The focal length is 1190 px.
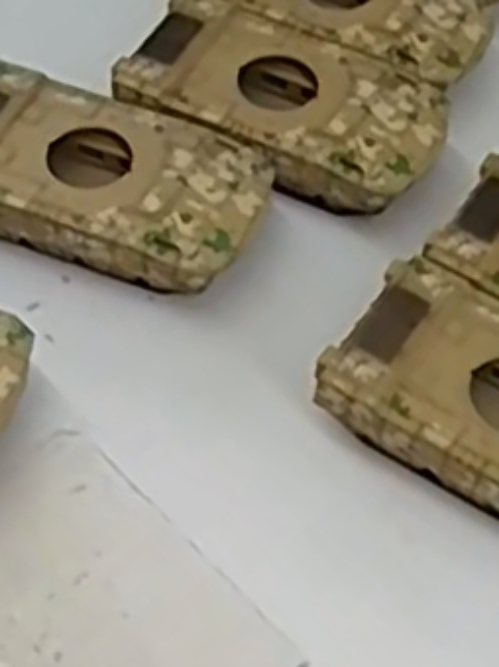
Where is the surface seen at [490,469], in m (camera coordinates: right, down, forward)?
(0.058, 0.033, 0.285)

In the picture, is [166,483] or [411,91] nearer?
[166,483]

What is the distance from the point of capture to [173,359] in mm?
333

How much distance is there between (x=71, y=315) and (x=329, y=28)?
123mm

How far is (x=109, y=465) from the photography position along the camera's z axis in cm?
31.1

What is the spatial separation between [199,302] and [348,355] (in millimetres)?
61

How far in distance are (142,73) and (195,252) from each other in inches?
2.70

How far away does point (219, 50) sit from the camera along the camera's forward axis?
0.368m

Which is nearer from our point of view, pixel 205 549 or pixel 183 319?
pixel 205 549

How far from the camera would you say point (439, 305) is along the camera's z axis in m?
0.312

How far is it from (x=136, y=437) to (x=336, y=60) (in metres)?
0.135

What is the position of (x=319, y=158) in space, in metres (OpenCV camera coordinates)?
(0.020, -0.051, 0.345)

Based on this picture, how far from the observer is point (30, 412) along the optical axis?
1.036 ft

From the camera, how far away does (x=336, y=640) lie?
0.284 m

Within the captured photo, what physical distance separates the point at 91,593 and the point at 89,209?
0.348 ft

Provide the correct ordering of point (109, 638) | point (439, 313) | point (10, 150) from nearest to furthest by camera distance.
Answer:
point (109, 638) → point (439, 313) → point (10, 150)

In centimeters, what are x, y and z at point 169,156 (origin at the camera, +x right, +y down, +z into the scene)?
(-2.3, -5.1, 34.0)

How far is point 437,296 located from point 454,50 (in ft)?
0.340

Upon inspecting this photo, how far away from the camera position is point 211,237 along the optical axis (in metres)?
0.328

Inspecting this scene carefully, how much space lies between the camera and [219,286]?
1.129 ft

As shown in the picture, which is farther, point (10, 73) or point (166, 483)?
point (10, 73)

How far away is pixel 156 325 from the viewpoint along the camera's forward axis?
33.9 cm

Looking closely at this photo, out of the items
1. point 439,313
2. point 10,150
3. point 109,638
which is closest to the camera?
point 109,638
